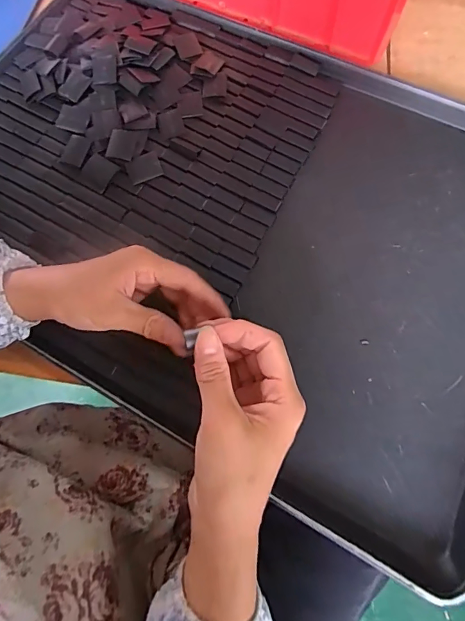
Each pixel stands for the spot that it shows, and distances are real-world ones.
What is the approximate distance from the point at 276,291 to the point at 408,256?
128 millimetres

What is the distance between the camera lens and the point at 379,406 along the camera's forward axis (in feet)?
1.208

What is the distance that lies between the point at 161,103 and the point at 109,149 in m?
0.076

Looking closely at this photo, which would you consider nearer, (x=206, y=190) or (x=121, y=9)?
(x=206, y=190)

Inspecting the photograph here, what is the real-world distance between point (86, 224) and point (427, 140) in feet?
1.160

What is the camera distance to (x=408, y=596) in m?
1.001

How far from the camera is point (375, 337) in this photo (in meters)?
0.376

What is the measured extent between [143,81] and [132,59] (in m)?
0.032

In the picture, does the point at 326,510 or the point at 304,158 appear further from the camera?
the point at 304,158

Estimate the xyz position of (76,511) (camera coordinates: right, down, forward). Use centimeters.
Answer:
(-12.2, 14.5, 38.1)

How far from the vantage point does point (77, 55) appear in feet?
1.379

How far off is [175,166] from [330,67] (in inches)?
7.97

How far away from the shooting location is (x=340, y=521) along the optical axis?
346 mm

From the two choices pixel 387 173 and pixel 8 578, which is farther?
pixel 387 173

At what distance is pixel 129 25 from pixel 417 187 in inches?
14.74

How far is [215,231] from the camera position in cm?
38.6

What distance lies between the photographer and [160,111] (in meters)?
0.409

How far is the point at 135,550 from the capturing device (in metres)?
0.419

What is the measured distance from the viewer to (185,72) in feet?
1.362

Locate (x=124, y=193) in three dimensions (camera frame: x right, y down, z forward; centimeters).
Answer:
(-10.6, -11.9, 39.8)

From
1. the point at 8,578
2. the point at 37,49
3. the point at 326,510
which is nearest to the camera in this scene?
the point at 8,578

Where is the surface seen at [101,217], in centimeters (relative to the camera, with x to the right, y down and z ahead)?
(-12.6, -9.5, 39.6)

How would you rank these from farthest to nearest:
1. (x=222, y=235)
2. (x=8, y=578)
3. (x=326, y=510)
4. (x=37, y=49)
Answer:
(x=37, y=49) → (x=222, y=235) → (x=326, y=510) → (x=8, y=578)
